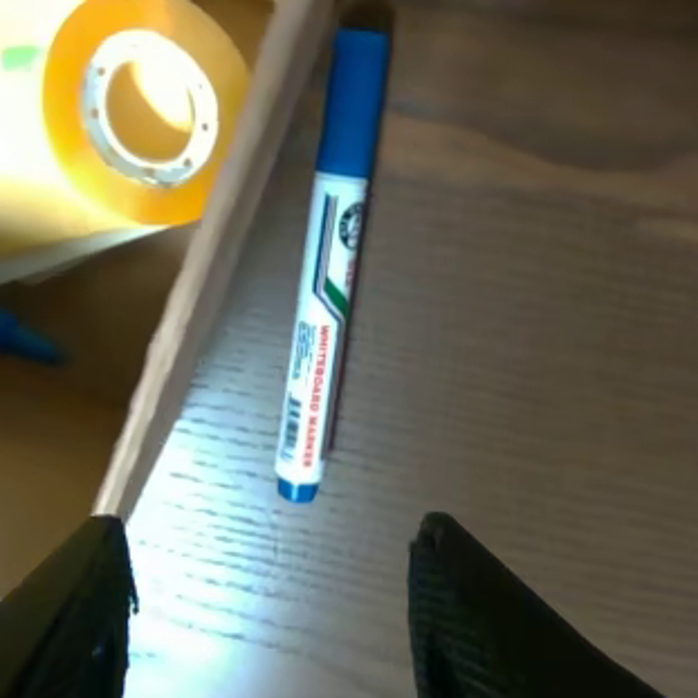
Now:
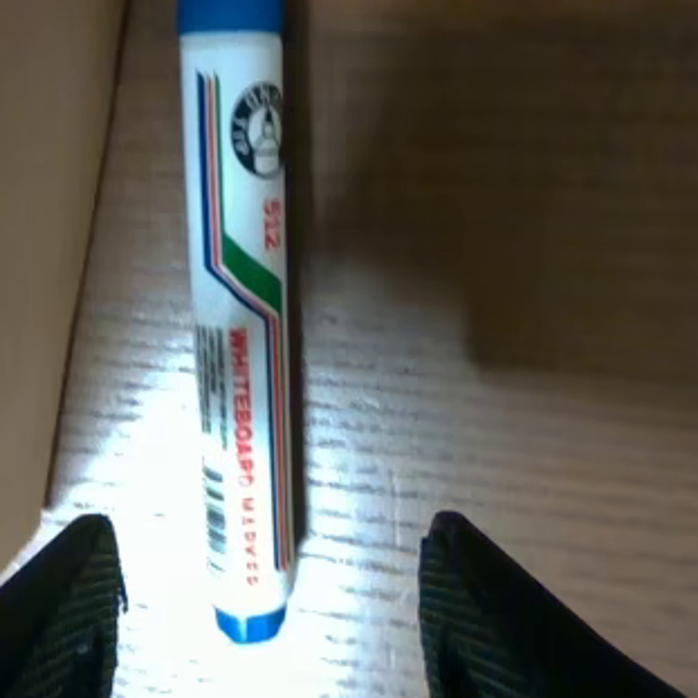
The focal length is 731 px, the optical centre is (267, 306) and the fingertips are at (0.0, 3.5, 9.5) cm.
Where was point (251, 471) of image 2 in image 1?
[318, 402]
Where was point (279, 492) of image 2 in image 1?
[327, 418]
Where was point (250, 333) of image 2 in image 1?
[330, 328]
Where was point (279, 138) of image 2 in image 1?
[360, 229]
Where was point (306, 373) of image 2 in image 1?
[348, 354]
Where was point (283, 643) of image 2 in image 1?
[310, 509]
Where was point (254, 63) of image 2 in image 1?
[356, 193]
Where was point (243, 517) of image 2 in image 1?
[309, 427]
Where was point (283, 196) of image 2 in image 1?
[356, 259]
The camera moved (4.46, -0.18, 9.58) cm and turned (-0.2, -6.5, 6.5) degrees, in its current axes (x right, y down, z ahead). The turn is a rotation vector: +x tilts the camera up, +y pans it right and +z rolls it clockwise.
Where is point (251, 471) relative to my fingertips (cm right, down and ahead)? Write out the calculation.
Match in image 1: (318, 402)
Lens distortion: small
Corrected for the turn = (318, 402) rotated by (0.2, 6.5, -6.5) degrees = (413, 390)
Shift in x = 413 - 251 = 162 px
Pixels from centre = 413 - 267 = 146 px
Depth = (focal length × move right - pixels from centre × move ahead) / shift = (731 × 4.46 - 146 × 9.58) / 162 = (3260.26 - 1398.68) / 162 = 1861.58 / 162 = 11.5 cm
Right of the camera = (x - centre x) × depth / focal length = (251 - 267) × 11.5 / 731 = -0.3 cm
Down from the camera = (y - centre y) × depth / focal length = (471 - 306) × 11.5 / 731 = 2.6 cm
Offset = (right, down, depth) - fingertips = (-0.3, 2.6, 11.5) - (0.0, 3.5, 9.5) = (-0.3, -0.9, 2.0) cm
Between the fingers? no
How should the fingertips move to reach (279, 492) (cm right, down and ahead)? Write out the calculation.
Match in image 1: (327, 418)
Lens distortion: small
Corrected for the turn = (327, 418) rotated by (0.2, 6.5, -6.5) degrees = (424, 405)
Shift in x = 424 - 279 = 145 px
Pixels from centre = 424 - 267 = 157 px
Depth = (focal length × move right - pixels from centre × move ahead) / shift = (731 × 4.46 - 157 × 9.58) / 145 = (3260.26 - 1504.06) / 145 = 1756.2 / 145 = 12.1 cm
Right of the camera = (x - centre x) × depth / focal length = (279 - 267) × 12.1 / 731 = 0.2 cm
Down from the camera = (y - centre y) × depth / focal length = (492 - 306) × 12.1 / 731 = 3.1 cm
Offset = (right, down, depth) - fingertips = (0.2, 3.1, 12.1) - (0.0, 3.5, 9.5) = (0.2, -0.4, 2.6) cm
Between the fingers? no
